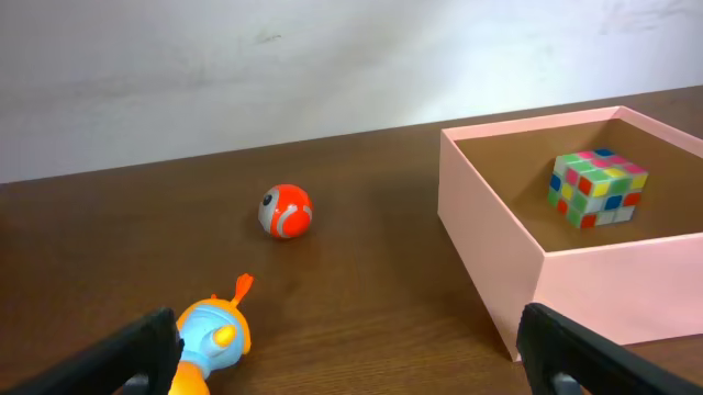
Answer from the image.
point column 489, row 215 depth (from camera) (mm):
270
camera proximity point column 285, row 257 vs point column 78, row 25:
point column 285, row 257
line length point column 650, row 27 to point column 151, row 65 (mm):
814
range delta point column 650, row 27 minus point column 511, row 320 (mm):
343
